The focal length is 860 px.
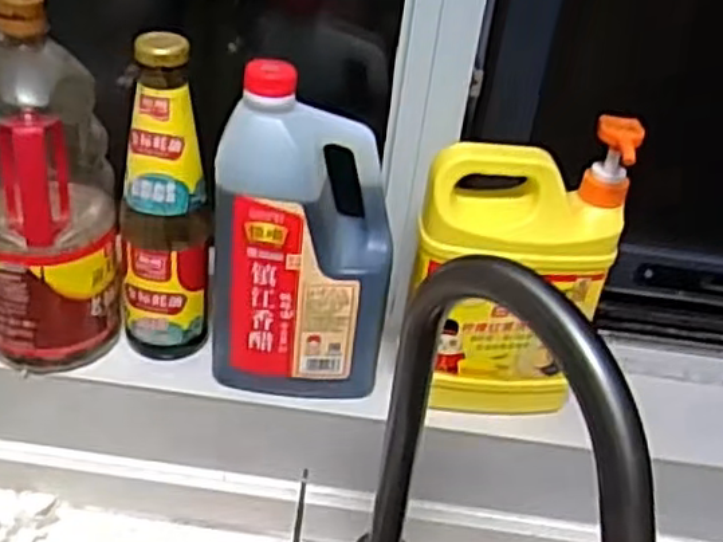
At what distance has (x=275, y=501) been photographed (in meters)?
0.724

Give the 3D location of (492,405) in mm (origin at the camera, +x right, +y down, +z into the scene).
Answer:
(103, 106, 680)

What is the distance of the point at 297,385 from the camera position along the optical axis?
0.692 meters

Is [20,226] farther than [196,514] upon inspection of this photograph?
No

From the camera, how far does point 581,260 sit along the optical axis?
2.088ft

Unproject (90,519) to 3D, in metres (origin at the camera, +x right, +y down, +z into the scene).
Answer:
(-0.234, 0.215, 0.733)

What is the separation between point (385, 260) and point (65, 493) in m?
0.353

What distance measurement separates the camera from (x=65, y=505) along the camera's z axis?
732 millimetres

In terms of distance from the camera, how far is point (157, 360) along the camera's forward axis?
0.724m

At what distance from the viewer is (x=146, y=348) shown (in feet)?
2.369

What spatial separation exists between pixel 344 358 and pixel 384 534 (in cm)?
14.4

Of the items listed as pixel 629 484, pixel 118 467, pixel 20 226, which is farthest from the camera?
pixel 118 467

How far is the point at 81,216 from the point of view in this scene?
63.4 cm

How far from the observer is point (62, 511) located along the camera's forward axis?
2.391 feet

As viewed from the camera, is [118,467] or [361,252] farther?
[118,467]

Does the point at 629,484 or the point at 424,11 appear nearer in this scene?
the point at 629,484

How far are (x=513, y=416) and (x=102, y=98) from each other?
43.6cm

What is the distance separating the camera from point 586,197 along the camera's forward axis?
24.74 inches

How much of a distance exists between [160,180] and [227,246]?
2.76 inches

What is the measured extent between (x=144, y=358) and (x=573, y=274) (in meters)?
0.358

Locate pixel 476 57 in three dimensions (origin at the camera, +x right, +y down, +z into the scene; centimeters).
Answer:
(8.8, -16.3, 65.6)

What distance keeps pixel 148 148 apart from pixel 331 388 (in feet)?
0.781

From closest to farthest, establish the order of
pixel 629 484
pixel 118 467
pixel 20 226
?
pixel 629 484 → pixel 20 226 → pixel 118 467
